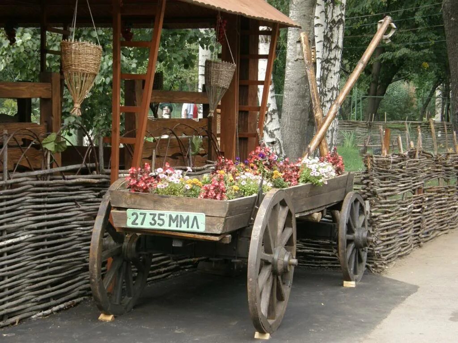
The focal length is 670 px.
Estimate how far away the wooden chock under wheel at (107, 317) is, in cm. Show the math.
Edges: (98, 316), (114, 319)
Real span ≈ 13.3 cm
Span in the image = √((114 - 98)² + (319 - 316)²) = 16 px
Depth = focal length × real span / span in the image = 670 × 13.3 / 16 = 556.9 cm
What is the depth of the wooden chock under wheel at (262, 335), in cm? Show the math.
Edges: (254, 334), (270, 337)
Real span ≈ 12.6 cm
Span in the image = √((270 - 254)² + (337 - 334)²) = 16 px
Depth = focal length × real span / span in the image = 670 × 12.6 / 16 = 527.6 cm
